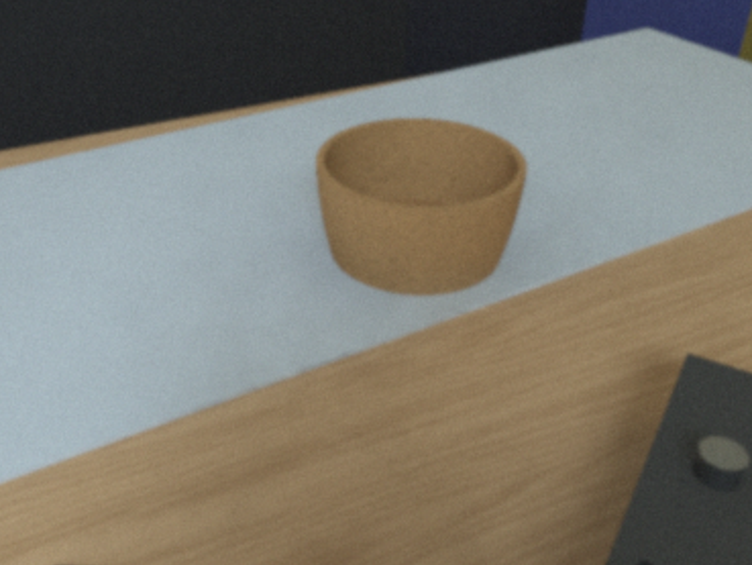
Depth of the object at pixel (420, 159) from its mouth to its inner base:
46 millimetres
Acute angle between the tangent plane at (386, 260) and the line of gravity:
10°
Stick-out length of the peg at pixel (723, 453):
9 millimetres
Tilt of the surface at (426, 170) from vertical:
9°
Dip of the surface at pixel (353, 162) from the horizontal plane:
84°
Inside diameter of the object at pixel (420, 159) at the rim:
97 millimetres
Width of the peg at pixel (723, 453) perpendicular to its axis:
15 millimetres
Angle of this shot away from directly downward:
56°
